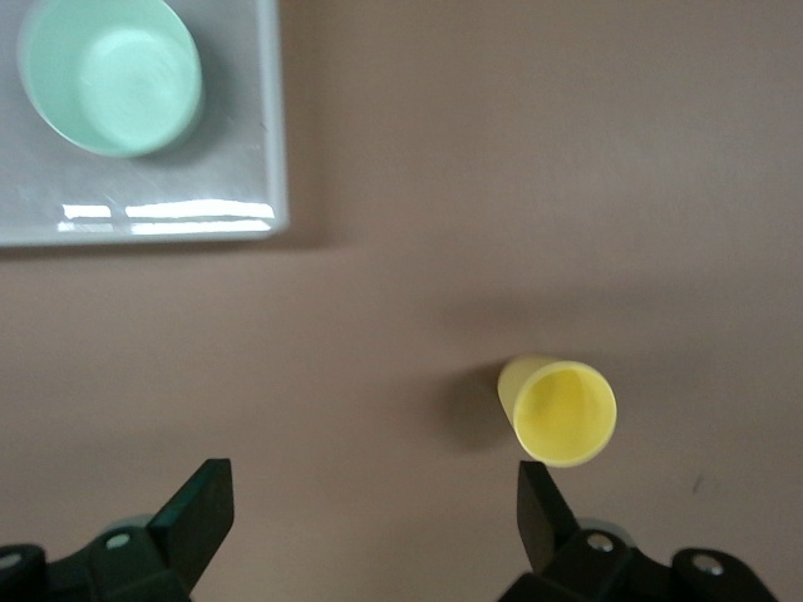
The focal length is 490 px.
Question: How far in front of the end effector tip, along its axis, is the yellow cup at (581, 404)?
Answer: 22.0 centimeters

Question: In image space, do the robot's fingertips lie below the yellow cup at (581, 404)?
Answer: yes

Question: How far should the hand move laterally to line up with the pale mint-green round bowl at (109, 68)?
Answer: left 22.3 centimeters

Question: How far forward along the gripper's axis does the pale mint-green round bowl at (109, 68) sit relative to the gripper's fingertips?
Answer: 23.6 centimeters

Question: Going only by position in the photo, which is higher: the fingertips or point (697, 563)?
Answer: the fingertips

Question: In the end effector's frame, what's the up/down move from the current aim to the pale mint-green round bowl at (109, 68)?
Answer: up 23.0 centimeters

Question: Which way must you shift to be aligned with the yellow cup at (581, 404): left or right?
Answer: right

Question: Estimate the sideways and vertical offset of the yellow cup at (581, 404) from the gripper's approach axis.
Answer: right 15.0 centimeters, down 3.5 centimeters

